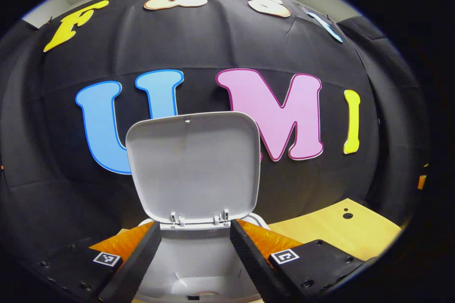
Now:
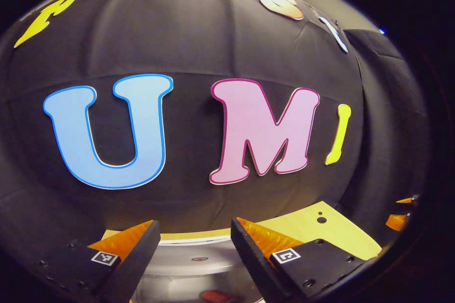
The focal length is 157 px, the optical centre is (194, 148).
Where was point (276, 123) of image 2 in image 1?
[281, 106]
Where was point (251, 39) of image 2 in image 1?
[245, 36]
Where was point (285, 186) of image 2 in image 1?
[304, 178]
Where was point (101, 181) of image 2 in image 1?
[122, 166]
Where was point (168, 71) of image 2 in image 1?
[178, 67]
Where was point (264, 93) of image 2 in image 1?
[264, 79]
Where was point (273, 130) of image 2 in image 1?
[279, 113]
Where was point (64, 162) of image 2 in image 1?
[88, 149]
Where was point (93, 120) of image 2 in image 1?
[118, 108]
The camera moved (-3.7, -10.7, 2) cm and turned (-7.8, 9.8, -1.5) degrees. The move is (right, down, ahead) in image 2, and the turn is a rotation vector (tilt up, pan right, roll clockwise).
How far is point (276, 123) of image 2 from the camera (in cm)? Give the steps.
Same point in image 1: (281, 106)
Lens distortion: too large to triangulate
Depth ≈ 38.4 cm
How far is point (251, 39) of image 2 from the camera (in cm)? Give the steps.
Same point in image 1: (245, 36)
Lens distortion: too large to triangulate
Depth ≈ 29.0 cm
